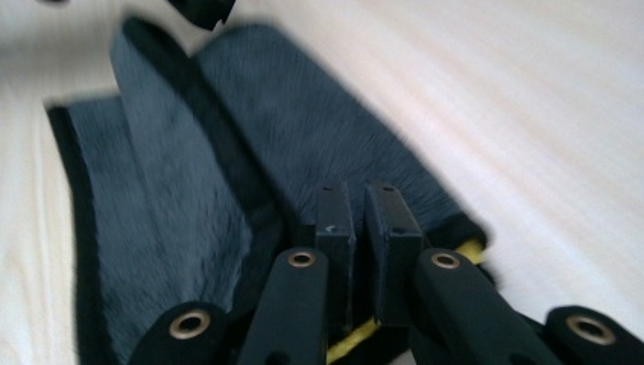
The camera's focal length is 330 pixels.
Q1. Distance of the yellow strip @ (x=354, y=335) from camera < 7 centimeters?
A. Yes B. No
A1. B

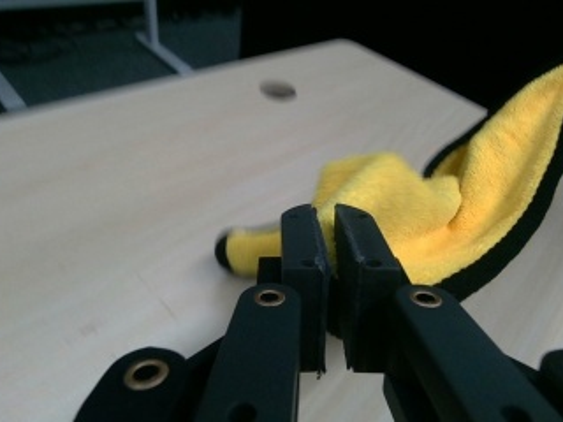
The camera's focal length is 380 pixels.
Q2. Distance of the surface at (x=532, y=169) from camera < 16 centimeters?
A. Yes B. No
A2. B

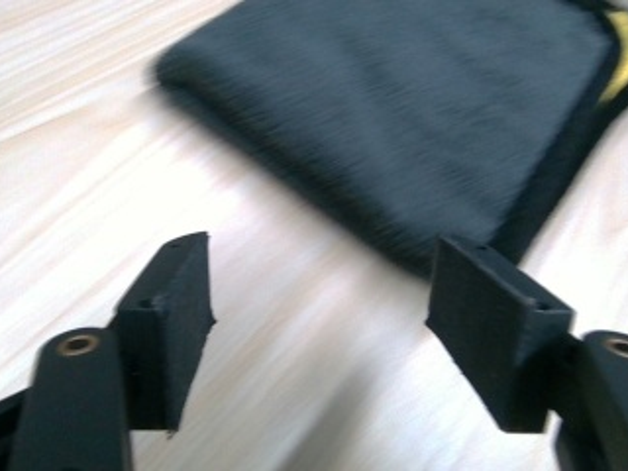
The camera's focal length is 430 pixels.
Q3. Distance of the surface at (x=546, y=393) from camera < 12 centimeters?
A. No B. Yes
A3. B

